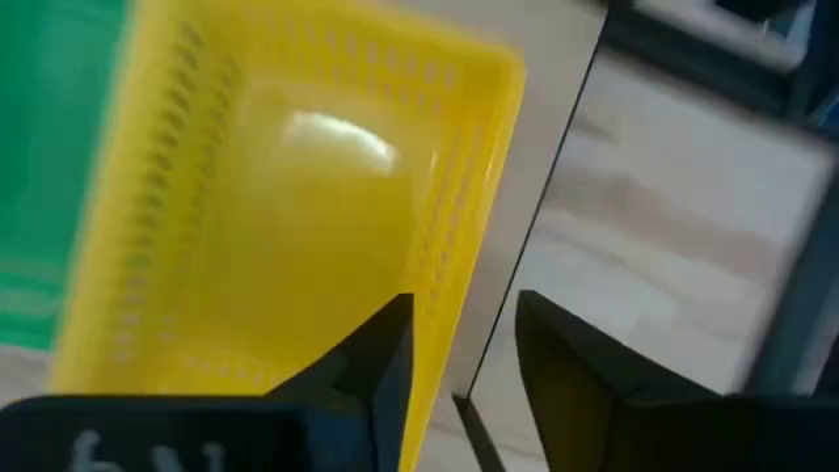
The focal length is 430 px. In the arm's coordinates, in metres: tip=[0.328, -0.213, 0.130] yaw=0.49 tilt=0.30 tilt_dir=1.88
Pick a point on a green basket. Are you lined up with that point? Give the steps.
Green basket: pixel (59, 33)
Spot straight below the gripper: (450, 287)
Error right in the picture ≈ -0.180 m
Error up in the picture ≈ 0.112 m
Picture right, in the arm's axes = (cos(yaw), sin(yaw)) = (cos(0.49), sin(0.49)) = (0.882, 0.471)
Picture up, in the arm's axes = (-sin(yaw), cos(yaw)) = (-0.471, 0.882)
Move = error right × picture right + error up × picture up = -0.180 × (0.882, 0.471) + 0.112 × (-0.471, 0.882) = (-0.212, 0.014) m
Goal = tip + move = (0.328, -0.213) + (-0.212, 0.014) = (0.116, -0.199) m
Distance to move = √((-0.212)² + 0.014²) = 0.212 m
Lined up (within 0.02 m)? 0.212 ≥ 0.02, so no
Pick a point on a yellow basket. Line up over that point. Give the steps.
Yellow basket: pixel (312, 117)
Spot straight below the gripper: (450, 287)
Error right in the picture ≈ -0.055 m
Error up in the picture ≈ 0.068 m
Picture right, in the arm's axes = (cos(yaw), sin(yaw)) = (cos(0.49), sin(0.49)) = (0.882, 0.471)
Picture up, in the arm's axes = (-sin(yaw), cos(yaw)) = (-0.471, 0.882)
Move = error right × picture right + error up × picture up = -0.055 × (0.882, 0.471) + 0.068 × (-0.471, 0.882) = (-0.081, 0.034) m
Goal = tip + move = (0.328, -0.213) + (-0.081, 0.034) = (0.247, -0.179) m
Distance to move = √((-0.081)² + 0.034²) = 0.088 m
Lined up already (within 0.02 m)? 0.088 ≥ 0.02, so no
